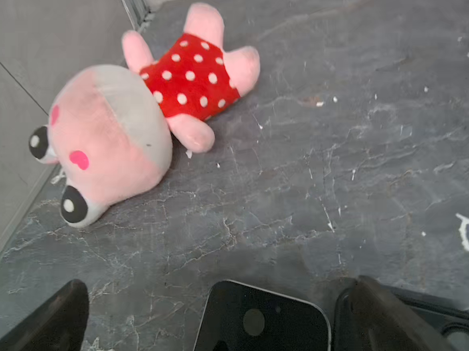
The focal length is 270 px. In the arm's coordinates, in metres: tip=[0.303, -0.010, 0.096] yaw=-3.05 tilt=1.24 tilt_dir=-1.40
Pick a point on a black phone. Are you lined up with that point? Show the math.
Black phone: at (261, 350)
Going straight down, the gripper lands at: (252, 344)
Error right in the image ≈ 0.005 m
Error up in the image ≈ -0.003 m
Image right, in the arm's axes = (cos(yaw), sin(yaw)) = (cos(-3.05), sin(-3.05)) = (-0.996, -0.091)
Image up, in the arm's axes = (-sin(yaw), cos(yaw)) = (0.091, -0.996)
Move = error right · image right + error up · image up = 0.005 · (-0.996, -0.091) + (-0.003) · (0.091, -0.996) = (-0.005, 0.003) m
Goal = tip + move = (0.303, -0.010) + (-0.005, 0.003) = (0.298, -0.007) m
Distance to move = √((-0.005)² + 0.003²) = 0.006 m
Lined up (within 0.02 m)? 0.006 < 0.02, so yes
